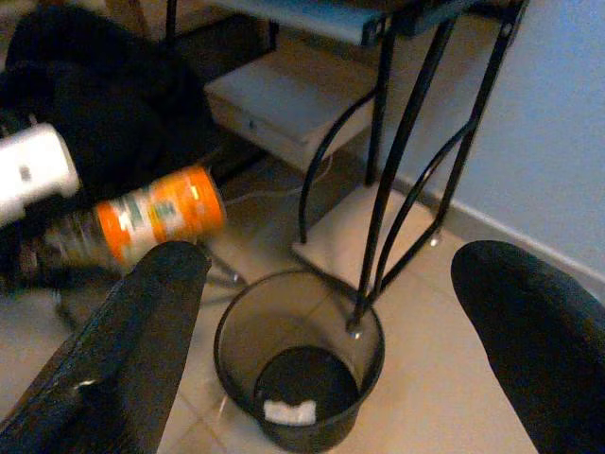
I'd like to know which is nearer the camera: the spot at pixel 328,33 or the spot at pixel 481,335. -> the spot at pixel 481,335
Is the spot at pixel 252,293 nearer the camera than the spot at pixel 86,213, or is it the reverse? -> the spot at pixel 86,213
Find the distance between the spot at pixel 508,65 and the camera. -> 26.6 inches
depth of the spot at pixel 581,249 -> 30.3 inches
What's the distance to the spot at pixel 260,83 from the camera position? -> 35.3 inches
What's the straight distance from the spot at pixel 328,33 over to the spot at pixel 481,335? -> 14.8 inches
